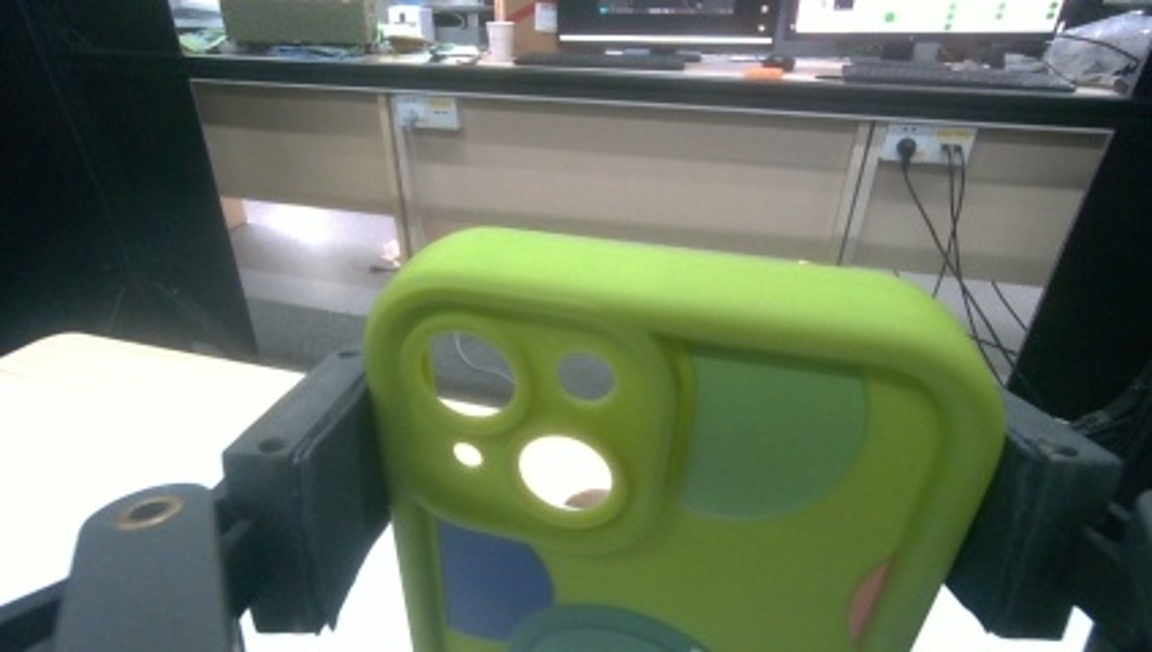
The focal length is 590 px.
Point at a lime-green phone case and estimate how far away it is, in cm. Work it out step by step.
Location: (696, 487)
Edge pixels: (381, 440), (1001, 440)
Span in pixels = 1001 - 381 = 620 px
Real span ≈ 7.7 cm
Distance from the camera = focal length * real span / span in pixels = 590 * 7.7 / 620 = 7.3 cm
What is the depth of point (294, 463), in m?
0.066
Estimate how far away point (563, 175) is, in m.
1.538
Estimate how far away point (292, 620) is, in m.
0.071
